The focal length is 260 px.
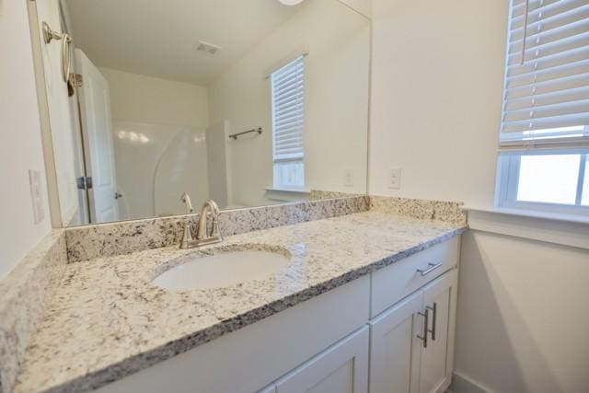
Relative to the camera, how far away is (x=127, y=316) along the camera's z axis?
0.46m

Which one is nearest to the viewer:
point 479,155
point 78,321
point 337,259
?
point 78,321

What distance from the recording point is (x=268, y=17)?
1.15m

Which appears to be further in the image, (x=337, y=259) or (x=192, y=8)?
(x=192, y=8)

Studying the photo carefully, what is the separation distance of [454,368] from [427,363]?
0.34 m

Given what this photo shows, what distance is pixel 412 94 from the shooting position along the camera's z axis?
1266mm

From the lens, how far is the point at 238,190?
3.59 ft

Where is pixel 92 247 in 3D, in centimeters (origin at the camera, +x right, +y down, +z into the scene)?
(-59, 15, 76)

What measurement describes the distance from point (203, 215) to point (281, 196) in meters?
0.44

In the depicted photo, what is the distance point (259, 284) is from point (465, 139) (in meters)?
1.05

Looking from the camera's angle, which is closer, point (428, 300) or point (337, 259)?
point (337, 259)

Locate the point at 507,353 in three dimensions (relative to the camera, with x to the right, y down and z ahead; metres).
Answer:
(0.86, 0.64, 1.07)

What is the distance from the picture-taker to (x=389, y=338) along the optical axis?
82cm

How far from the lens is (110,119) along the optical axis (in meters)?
0.83

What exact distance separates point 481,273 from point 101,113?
5.06ft

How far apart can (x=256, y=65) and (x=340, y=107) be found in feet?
1.74

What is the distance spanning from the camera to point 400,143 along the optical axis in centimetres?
134

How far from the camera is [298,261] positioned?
73cm

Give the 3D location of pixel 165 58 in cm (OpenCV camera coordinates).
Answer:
(-45, -48, 91)

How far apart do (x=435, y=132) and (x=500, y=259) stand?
589mm

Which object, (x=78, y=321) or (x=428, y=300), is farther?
(x=428, y=300)

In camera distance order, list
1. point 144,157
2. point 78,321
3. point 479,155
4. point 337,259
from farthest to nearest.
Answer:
point 479,155 > point 144,157 > point 337,259 > point 78,321

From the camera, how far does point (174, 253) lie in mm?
806
